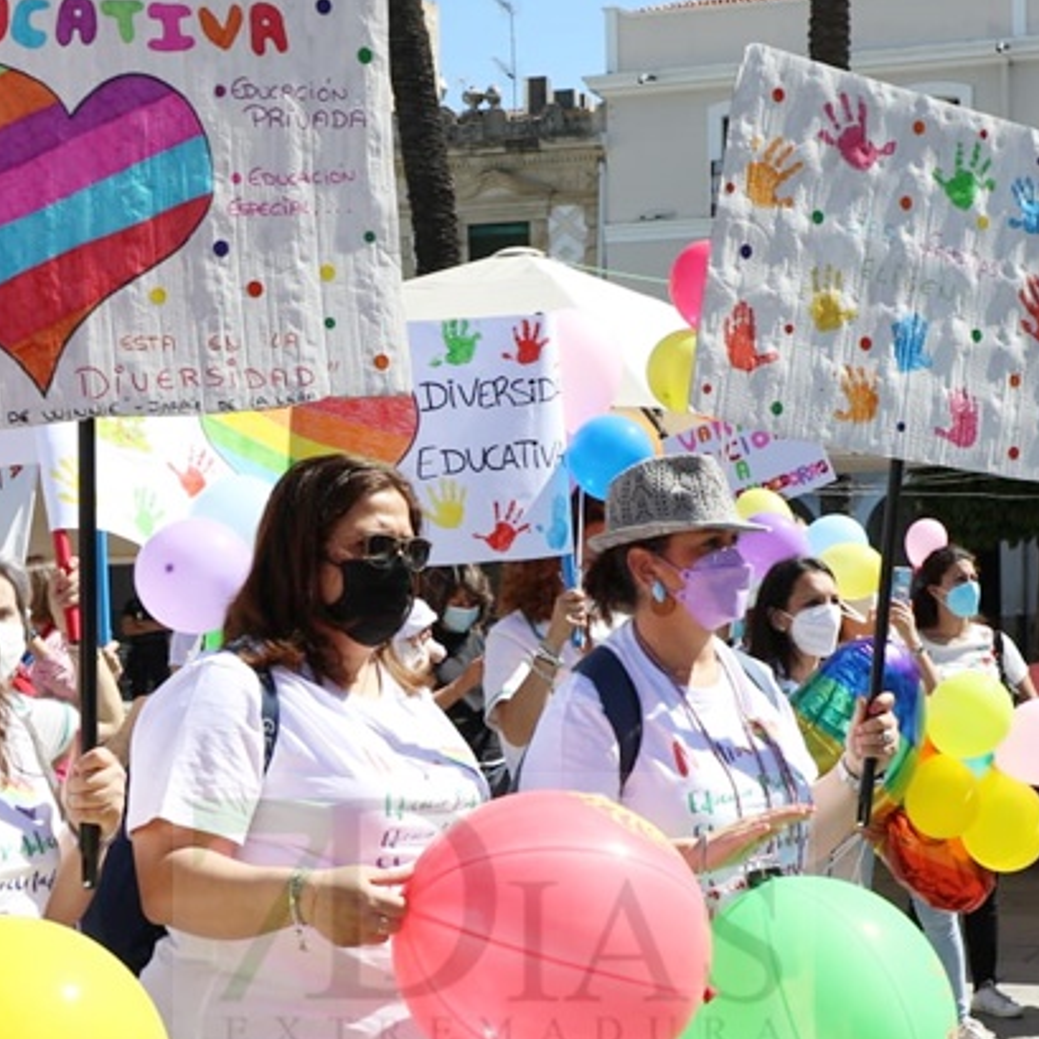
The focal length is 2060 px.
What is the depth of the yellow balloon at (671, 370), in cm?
666.8
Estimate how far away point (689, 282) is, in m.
6.305
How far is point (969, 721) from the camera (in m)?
5.117
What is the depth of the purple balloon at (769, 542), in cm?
557.0
